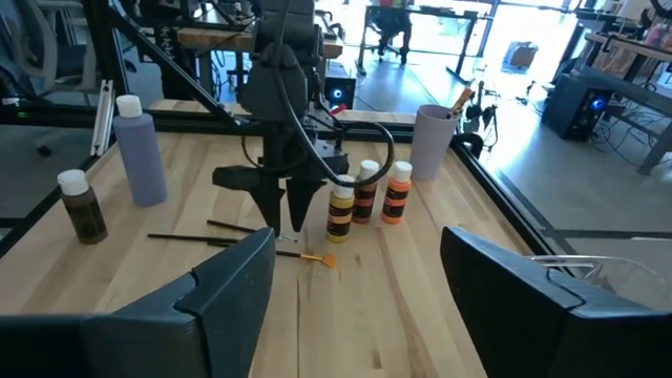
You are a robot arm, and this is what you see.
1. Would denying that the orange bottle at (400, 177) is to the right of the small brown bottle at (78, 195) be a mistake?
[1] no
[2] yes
2
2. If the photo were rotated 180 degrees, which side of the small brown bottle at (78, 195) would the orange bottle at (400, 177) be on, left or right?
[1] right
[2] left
2
